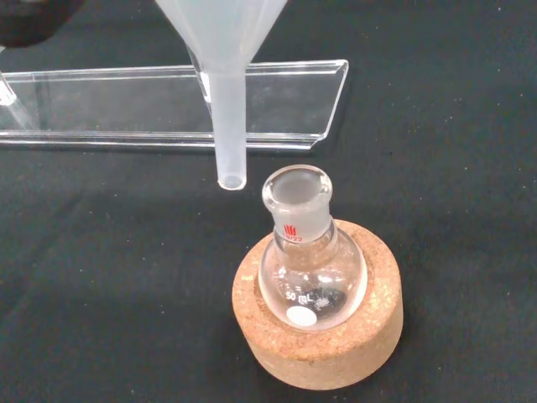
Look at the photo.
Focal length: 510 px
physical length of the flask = 3 inches
